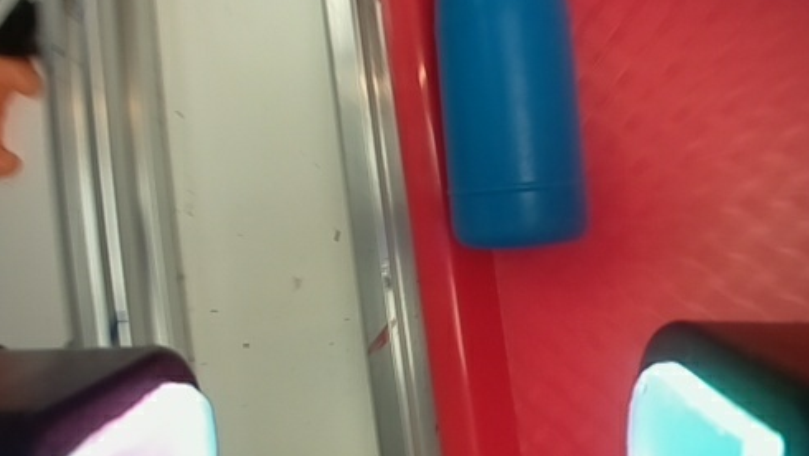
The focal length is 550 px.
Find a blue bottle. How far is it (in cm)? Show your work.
Pixel: (504, 32)
Edges: (438, 33), (568, 21)
Span in pixels = sqrt((568 - 438)**2 + (33 - 21)**2) = 131 px
Physical span ~ 3.3 cm
Distance = focal length * physical span / span in pixels = 550 * 3.3 / 131 = 13.9 cm
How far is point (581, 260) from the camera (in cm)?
14.9
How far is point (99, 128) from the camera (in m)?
0.195
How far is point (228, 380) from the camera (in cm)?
18.6
